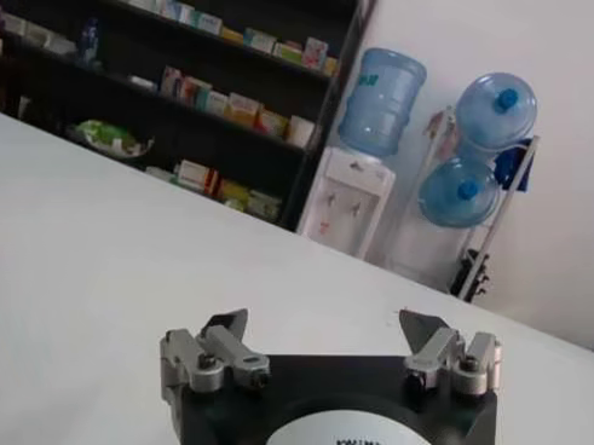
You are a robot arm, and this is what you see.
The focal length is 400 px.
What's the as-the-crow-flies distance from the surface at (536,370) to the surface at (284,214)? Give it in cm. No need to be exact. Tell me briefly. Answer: ~131 cm
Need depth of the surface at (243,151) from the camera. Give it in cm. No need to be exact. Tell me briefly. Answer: Estimated at 199 cm.
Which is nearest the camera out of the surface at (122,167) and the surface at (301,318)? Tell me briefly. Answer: The surface at (301,318).
